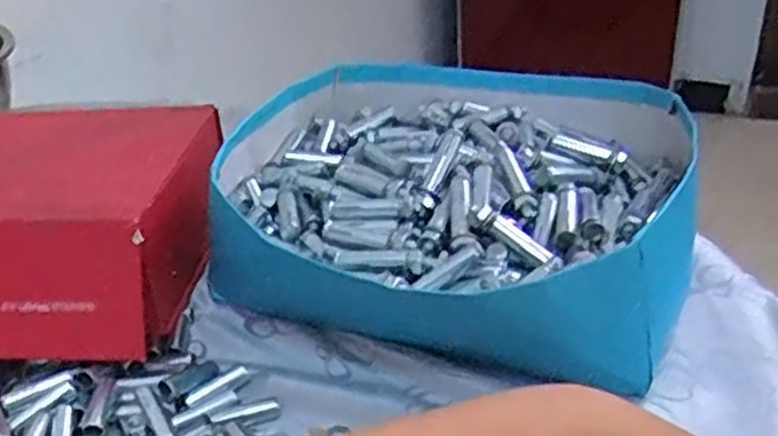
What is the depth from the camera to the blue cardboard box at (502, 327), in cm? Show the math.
Edges: (214, 158), (692, 260)
Actual size across the view: about 32.0 cm
Apparent size = sqrt((692 - 214)^2 + (260 - 158)^2) = 489 px
Focal length: about 800 px
Distance = focal length * actual size / apparent size = 800 * 32.0 / 489 = 52.4 cm
